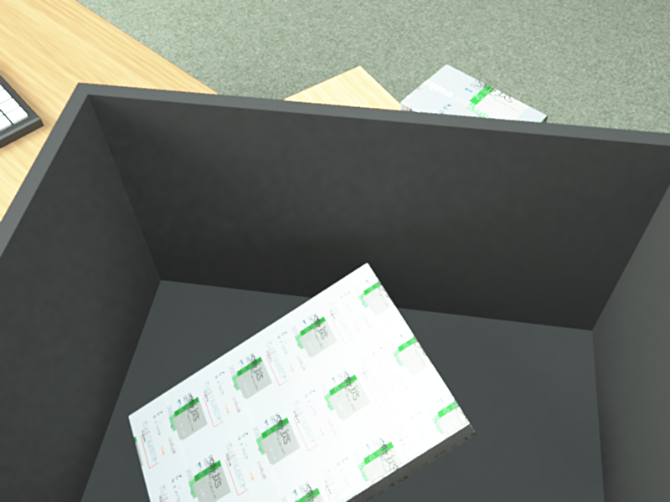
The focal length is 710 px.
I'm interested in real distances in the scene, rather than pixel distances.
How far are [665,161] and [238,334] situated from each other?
1.162 feet

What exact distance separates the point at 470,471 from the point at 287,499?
0.151 metres

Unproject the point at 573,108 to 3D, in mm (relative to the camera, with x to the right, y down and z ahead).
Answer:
(720, -431, 2134)

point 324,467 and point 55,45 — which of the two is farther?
point 55,45

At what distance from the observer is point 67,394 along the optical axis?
48.1cm

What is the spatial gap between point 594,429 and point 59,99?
0.644 meters

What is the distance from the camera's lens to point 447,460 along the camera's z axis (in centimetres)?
53.3

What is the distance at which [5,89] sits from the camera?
2.567 ft

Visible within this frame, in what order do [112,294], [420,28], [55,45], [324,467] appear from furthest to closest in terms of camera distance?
1. [420,28]
2. [55,45]
3. [112,294]
4. [324,467]

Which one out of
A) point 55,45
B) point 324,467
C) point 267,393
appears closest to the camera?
point 324,467

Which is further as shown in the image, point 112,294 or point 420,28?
point 420,28

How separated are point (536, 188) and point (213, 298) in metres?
0.298

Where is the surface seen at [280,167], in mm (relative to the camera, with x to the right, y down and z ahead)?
(-38, -58, 492)

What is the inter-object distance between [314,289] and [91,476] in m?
0.229

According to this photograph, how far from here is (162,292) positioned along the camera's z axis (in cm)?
63.0

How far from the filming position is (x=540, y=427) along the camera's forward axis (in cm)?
54.7

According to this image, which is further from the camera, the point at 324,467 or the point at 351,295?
the point at 351,295

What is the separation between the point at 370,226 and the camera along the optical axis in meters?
0.529

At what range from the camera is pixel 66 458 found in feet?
1.609

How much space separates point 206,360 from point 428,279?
195 mm

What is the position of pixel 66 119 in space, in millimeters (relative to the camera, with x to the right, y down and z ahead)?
(-171, -84, 450)

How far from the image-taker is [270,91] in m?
2.212

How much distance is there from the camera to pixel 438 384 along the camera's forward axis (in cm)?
45.7
